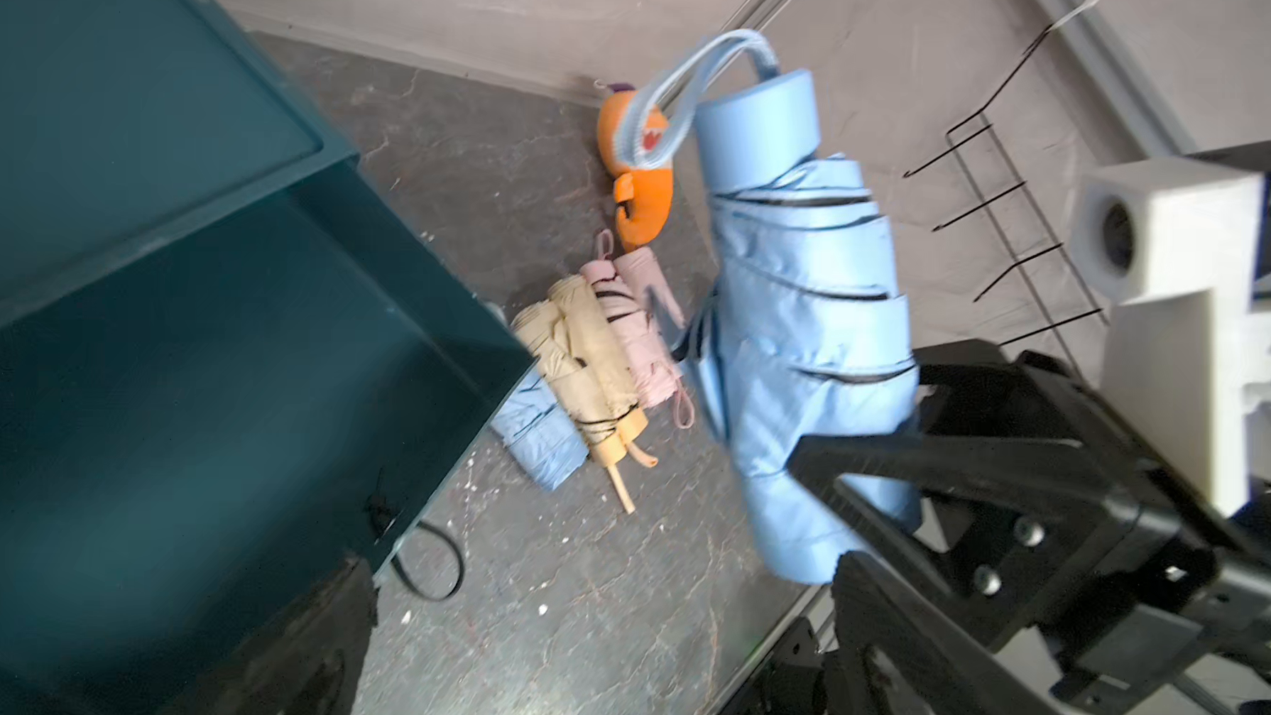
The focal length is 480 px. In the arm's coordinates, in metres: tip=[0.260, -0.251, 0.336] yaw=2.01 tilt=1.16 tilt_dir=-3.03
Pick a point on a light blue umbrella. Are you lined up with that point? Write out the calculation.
Light blue umbrella: at (797, 352)
Where the gripper would land, going straight down: (315, 633)
Gap right in the image ≈ 0.055 m
Gap up in the image ≈ 0.058 m
Image right, in the arm's axes = (cos(yaw), sin(yaw)) = (cos(2.01), sin(2.01)) = (-0.425, 0.905)
Image up, in the arm's axes = (-sin(yaw), cos(yaw)) = (-0.905, -0.425)
Move = gap right × image right + gap up × image up = 0.055 × (-0.425, 0.905) + 0.058 × (-0.905, -0.425) = (-0.076, 0.025) m
Target = tip + move = (0.260, -0.251) + (-0.076, 0.025) = (0.184, -0.226) m
Distance to move = √((-0.076)² + 0.025²) = 0.080 m
Lined up (within 0.02 m)? 0.080 ≥ 0.02, so no
